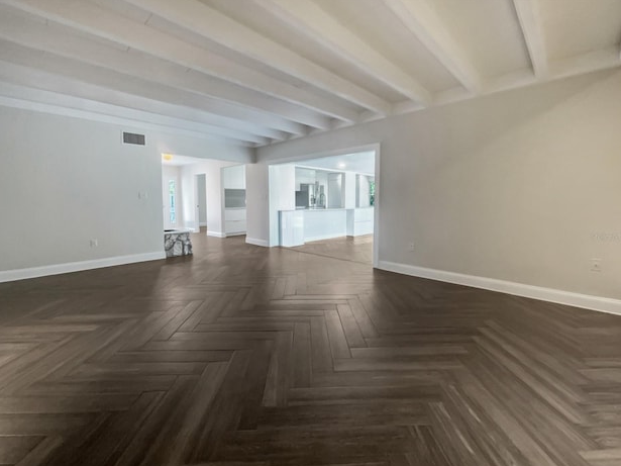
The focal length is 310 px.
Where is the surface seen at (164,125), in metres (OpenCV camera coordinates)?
(-2.76, -2.01, 5.84)

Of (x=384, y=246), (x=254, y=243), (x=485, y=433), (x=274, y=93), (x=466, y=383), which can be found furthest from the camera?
(x=254, y=243)

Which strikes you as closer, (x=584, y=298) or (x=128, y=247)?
(x=584, y=298)

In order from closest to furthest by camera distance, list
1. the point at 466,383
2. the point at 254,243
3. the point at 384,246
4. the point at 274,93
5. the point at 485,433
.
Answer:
the point at 485,433 → the point at 466,383 → the point at 274,93 → the point at 384,246 → the point at 254,243

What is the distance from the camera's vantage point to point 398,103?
472 cm

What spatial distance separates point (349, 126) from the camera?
5.44m

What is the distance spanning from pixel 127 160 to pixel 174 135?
3.40 ft

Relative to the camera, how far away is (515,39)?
116 inches

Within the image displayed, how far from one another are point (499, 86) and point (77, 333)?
5135 mm

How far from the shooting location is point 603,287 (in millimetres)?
3244

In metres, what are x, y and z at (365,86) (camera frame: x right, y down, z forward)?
(0.71, -1.90, 4.08)

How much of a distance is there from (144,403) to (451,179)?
165 inches

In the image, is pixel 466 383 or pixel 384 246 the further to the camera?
pixel 384 246

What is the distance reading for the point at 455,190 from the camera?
168 inches

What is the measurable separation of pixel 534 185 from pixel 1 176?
6833 millimetres

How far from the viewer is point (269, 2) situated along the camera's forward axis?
2.14 metres

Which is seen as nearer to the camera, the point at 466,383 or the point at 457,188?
the point at 466,383

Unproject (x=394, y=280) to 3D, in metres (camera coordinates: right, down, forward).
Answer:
(1.19, 0.68, 4.43)

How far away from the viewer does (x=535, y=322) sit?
291 centimetres

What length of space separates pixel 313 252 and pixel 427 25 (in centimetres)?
493

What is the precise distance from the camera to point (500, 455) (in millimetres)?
1396

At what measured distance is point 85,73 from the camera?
3.43 m

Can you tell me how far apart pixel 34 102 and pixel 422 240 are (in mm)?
5949
